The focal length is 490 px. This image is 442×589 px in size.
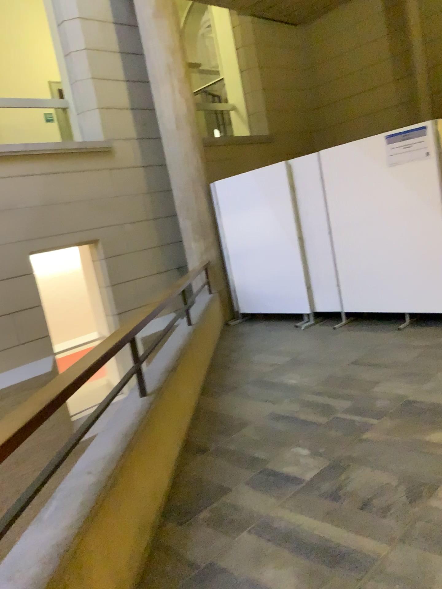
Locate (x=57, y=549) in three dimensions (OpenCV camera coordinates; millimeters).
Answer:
(-534, 861, 1615)

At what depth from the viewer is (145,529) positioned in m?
2.29

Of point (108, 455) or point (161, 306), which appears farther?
point (161, 306)

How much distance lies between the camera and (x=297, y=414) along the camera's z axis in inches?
136

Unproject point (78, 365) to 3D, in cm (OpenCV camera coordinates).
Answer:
(-61, 33, 210)

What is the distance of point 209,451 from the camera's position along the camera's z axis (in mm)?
3135

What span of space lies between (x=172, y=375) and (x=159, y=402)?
0.49 meters

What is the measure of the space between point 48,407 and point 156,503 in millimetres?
1117

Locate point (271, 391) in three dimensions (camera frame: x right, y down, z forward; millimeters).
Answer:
(416, 830, 3953)

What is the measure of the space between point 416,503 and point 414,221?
10.4 ft

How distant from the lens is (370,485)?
8.00 feet

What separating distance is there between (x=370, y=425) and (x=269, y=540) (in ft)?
3.84

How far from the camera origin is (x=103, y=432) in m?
2.45

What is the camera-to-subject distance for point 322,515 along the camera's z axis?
7.47 ft

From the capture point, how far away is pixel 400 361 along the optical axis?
160 inches

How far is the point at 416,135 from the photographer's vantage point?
4.57 m

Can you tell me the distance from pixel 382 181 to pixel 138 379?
3191 millimetres

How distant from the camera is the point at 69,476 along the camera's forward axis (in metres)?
2.03

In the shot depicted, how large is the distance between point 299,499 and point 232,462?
591 millimetres
